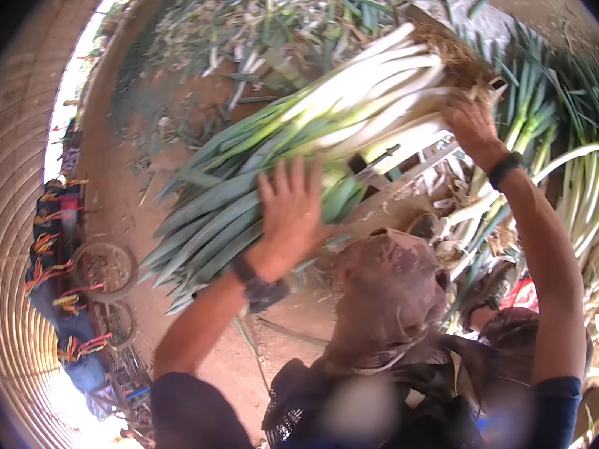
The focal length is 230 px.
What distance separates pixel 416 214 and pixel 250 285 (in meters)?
0.569

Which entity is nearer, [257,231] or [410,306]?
[410,306]

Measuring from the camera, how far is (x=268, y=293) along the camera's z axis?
327 millimetres

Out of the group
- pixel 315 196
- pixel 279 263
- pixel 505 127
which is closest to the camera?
pixel 279 263

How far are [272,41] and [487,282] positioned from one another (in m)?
1.258

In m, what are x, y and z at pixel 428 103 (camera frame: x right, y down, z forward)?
(0.255, -0.245, 0.361)

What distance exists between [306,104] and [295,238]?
285 millimetres

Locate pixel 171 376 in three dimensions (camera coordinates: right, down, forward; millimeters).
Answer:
(-303, 348, 386)

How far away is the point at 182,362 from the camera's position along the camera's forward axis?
228 mm

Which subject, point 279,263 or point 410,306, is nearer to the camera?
point 410,306

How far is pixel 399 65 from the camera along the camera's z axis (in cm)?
38.3

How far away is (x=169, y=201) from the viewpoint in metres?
1.235

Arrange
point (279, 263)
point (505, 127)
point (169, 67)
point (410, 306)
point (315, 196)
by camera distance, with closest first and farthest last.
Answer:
point (410, 306), point (279, 263), point (315, 196), point (505, 127), point (169, 67)

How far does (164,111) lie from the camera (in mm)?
1242

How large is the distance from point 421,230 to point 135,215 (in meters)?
2.019

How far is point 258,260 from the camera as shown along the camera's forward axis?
0.987 feet

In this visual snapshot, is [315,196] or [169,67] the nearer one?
[315,196]

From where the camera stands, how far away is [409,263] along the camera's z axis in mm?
224

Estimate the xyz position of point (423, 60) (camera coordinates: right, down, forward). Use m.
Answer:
(0.264, -0.365, 0.354)

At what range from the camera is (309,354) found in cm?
82.9

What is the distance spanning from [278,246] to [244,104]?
882 mm

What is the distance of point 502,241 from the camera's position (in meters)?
0.486

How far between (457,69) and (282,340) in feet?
3.556
